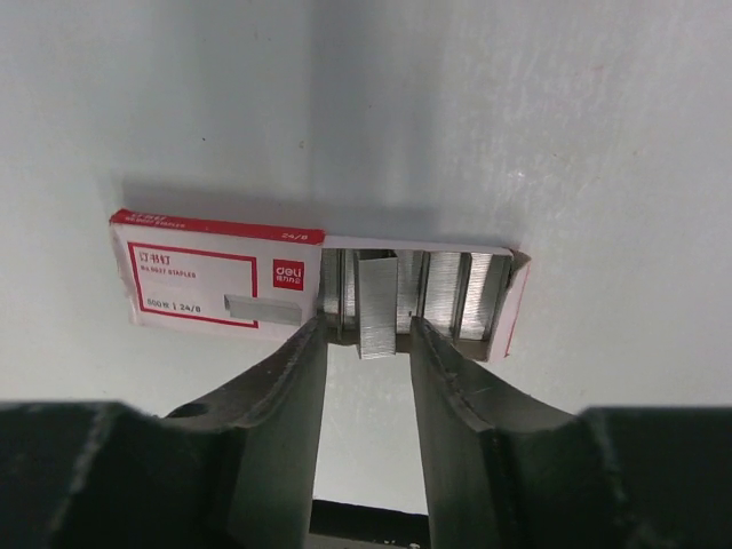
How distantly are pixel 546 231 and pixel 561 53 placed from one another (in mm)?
50

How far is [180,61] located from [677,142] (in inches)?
5.55

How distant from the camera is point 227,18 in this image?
0.389 ft

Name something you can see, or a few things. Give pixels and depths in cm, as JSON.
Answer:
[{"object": "red-and-white staple box", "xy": [206, 275], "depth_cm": 14.2}]

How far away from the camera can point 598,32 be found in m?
0.113

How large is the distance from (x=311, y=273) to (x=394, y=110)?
0.054 metres

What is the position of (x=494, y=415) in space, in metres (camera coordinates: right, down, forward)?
(0.019, 0.022, 0.070)

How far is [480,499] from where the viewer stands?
60 millimetres

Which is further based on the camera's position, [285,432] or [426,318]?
[426,318]

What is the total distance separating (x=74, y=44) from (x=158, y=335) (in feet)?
0.324

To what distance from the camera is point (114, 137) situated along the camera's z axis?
13.6cm

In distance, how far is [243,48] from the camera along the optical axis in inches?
4.79

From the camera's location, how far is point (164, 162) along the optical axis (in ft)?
0.453

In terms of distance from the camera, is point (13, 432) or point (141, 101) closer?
point (13, 432)

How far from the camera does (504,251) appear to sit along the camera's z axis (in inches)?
5.56

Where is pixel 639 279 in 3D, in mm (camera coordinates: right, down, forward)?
(87, 1, 143)

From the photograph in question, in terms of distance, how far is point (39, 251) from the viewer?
0.515 feet
